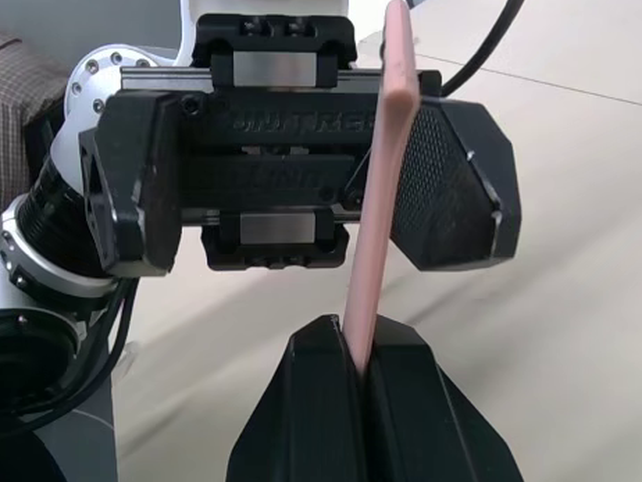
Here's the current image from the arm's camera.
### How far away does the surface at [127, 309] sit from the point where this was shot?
0.311m

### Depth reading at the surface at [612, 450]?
0.205m

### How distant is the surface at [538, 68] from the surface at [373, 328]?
0.451m

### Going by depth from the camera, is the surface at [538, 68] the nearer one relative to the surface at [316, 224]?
No

